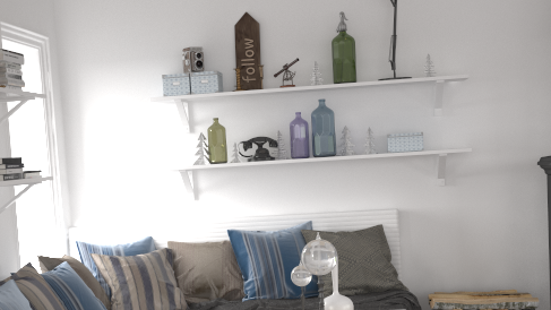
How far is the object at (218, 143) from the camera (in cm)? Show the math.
Edges: (214, 117), (218, 163)
Physical size ≈ 27.3 cm
Size in the image = √((218 - 214)² + (163 - 117)²) = 46 px
Focal length ≈ 1000 px
Distance = focal length · physical size / size in the image = 1000 · 27.3 / 46 = 593.5 cm
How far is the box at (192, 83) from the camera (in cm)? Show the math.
Edges: (162, 85), (222, 81)
Physical size ≈ 35.8 cm
Size in the image = √((222 - 162)² + (85 - 81)²) = 60 px
Distance = focal length · physical size / size in the image = 1000 · 35.8 / 60 = 596.7 cm
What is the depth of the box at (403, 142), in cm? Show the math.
Edges: (387, 143), (423, 141)
Physical size ≈ 21.3 cm
Size in the image = √((423 - 387)² + (143 - 141)²) = 36 px
Distance = focal length · physical size / size in the image = 1000 · 21.3 / 36 = 591.7 cm
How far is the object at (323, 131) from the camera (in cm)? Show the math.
Edges: (320, 98), (324, 156)
Physical size ≈ 33.9 cm
Size in the image = √((324 - 320)² + (156 - 98)²) = 58 px
Distance = focal length · physical size / size in the image = 1000 · 33.9 / 58 = 584.5 cm
